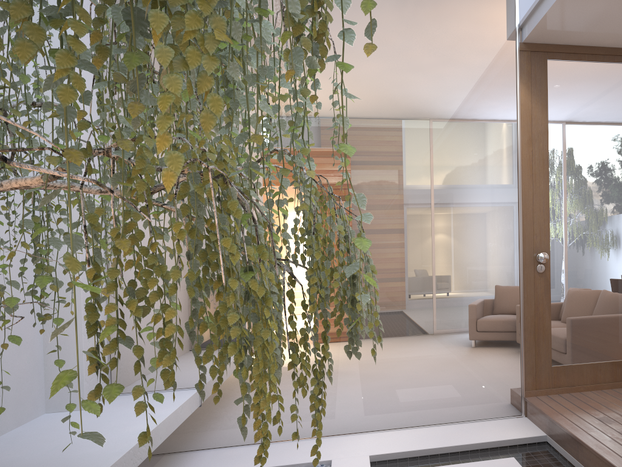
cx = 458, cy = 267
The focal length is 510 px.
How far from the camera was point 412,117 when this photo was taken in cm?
339

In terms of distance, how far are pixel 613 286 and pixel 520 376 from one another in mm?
935

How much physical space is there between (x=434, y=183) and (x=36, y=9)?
2.34 m

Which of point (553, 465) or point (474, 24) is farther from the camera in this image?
point (474, 24)

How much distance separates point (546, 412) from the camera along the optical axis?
10.5 feet

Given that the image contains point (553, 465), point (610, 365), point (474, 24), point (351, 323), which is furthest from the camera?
point (610, 365)

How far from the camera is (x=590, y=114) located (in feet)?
12.0

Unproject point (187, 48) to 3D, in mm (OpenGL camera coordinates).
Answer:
(-280, 226, -527)

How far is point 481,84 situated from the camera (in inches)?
137

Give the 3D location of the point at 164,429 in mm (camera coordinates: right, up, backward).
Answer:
(-1421, -798, -2526)

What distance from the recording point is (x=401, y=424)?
3406 millimetres

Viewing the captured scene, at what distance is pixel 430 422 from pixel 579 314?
50.6 inches

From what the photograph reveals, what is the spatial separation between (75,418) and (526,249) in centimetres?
276

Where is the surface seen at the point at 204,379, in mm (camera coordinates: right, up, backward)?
(-459, -205, -944)

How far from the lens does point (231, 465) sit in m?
2.90

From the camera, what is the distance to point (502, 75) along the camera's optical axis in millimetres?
3514

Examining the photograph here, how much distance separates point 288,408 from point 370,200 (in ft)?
4.65

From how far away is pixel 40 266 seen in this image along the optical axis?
1.69 m

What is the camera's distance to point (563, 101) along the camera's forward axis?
11.9 ft

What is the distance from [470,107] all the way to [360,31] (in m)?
0.86

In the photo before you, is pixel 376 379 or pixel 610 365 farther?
pixel 610 365

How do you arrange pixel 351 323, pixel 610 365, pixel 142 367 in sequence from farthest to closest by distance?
pixel 610 365
pixel 142 367
pixel 351 323
